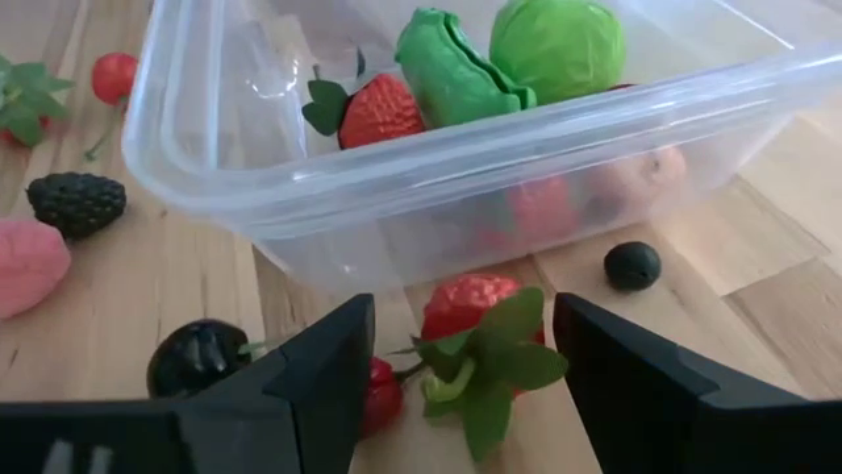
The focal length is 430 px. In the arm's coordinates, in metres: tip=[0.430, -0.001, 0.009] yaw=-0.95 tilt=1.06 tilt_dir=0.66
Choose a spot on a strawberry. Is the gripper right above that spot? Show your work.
Strawberry: at (476, 316)
Going straight down, the gripper lands at: (471, 311)
Offset right in the image ≈ 0.001 m
Offset up in the image ≈ -0.003 m
Image right, in the arm's axes = (cos(yaw), sin(yaw)) = (cos(-0.95), sin(-0.95)) = (0.582, -0.813)
Image up, in the arm's axes = (-sin(yaw), cos(yaw)) = (0.813, 0.582)
Move = offset right × image right + offset up × image up = 0.001 × (0.582, -0.813) + (-0.003) × (0.813, 0.582) = (-0.002, -0.003) m
Goal = tip + move = (0.430, -0.001) + (-0.002, -0.003) = (0.428, -0.004) m
Length of the move = √((-0.002)² + (-0.003)²) = 0.004 m
Lined up (within 0.02 m)? 0.004 < 0.02, so yes
